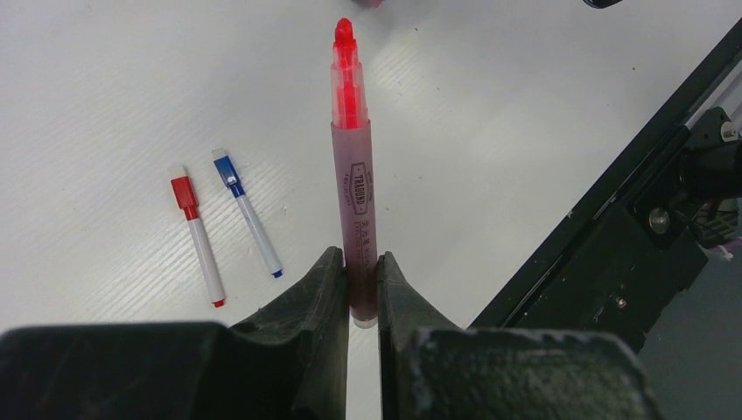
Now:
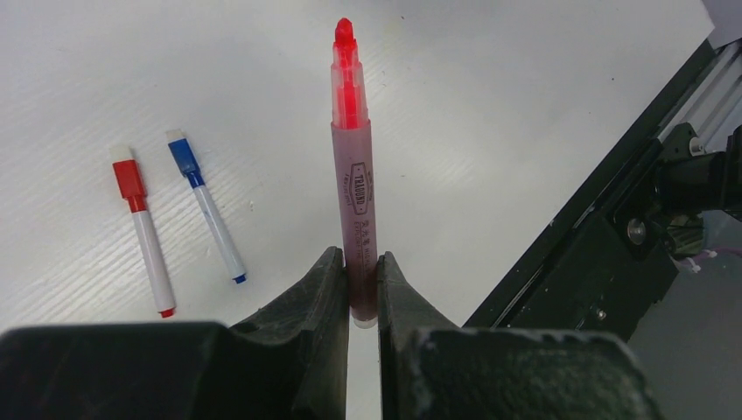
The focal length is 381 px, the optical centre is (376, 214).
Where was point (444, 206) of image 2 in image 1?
[460, 203]
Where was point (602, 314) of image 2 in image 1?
[622, 302]
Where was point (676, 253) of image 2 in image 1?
[705, 240]
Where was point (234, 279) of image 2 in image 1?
[273, 274]
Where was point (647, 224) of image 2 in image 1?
[671, 213]
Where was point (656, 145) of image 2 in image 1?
[683, 132]
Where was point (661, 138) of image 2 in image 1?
[689, 125]
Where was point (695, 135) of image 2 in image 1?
[727, 119]
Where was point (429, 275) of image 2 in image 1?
[447, 267]
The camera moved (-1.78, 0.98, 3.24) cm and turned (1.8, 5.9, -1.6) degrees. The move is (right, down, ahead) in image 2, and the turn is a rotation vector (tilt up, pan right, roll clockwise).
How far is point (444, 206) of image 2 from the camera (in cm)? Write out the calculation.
In image 1: (460, 203)
Lens distortion: small
With the camera's turn undone = (460, 203) rotated by (-1.8, -5.9, 1.6) degrees = (420, 217)
Disparity in x = 420 - 444 = -24 px
Pixels from centre = 420 - 376 = 44 px
Depth = (focal length · move right - pixels from centre · move ahead) / disparity = (381 · (-1.78) - 44 · 3.24) / (-24) = (-678.18 - 142.56) / (-24) = -820.74 / (-24) = 34.2 cm
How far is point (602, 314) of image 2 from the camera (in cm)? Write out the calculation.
In image 1: (622, 302)
Lens distortion: small
With the camera's turn undone = (622, 302) rotated by (-1.8, -5.9, 1.6) degrees = (569, 315)
Disparity in x = 569 - 602 = -33 px
Pixels from centre = 569 - 376 = 193 px
Depth = (focal length · move right - pixels from centre · move ahead) / disparity = (381 · (-1.78) - 193 · 3.24) / (-33) = (-678.18 - 625.32) / (-33) = -1303.5 / (-33) = 39.5 cm
